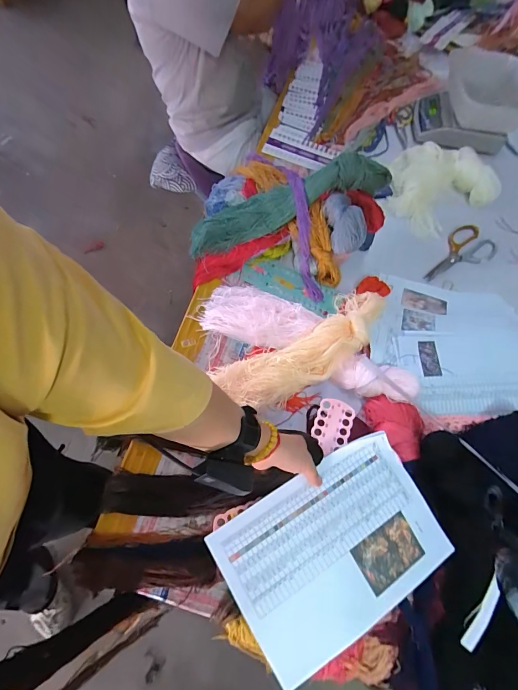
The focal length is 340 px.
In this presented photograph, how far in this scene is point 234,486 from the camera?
1.311ft

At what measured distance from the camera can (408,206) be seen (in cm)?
83.3

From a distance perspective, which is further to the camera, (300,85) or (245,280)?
(300,85)

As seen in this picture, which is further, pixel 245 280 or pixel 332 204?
pixel 245 280

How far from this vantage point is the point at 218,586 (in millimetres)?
522

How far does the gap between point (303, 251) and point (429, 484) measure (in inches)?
18.48

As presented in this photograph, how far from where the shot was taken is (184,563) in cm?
52.0

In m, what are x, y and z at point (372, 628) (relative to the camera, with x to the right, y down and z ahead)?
(0.155, 0.390, 0.472)

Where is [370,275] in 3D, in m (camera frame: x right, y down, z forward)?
(0.239, -0.150, 0.738)

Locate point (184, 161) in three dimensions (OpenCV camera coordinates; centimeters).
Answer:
(-23.9, -59.1, 110.4)

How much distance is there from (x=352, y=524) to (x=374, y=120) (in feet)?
3.116

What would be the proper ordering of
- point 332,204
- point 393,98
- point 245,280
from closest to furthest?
1. point 332,204
2. point 245,280
3. point 393,98

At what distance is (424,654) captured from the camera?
0.474m

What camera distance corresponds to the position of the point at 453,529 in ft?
1.675

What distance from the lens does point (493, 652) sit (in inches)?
18.75

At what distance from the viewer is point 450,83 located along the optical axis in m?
0.854

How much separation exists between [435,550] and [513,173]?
36.77 inches

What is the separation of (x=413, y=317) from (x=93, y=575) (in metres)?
0.704

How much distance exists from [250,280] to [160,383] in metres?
0.468

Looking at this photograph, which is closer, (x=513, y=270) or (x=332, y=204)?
(x=332, y=204)

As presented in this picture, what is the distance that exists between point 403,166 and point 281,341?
55.8 cm

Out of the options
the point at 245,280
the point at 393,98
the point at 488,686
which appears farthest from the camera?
the point at 393,98

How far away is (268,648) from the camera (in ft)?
1.435
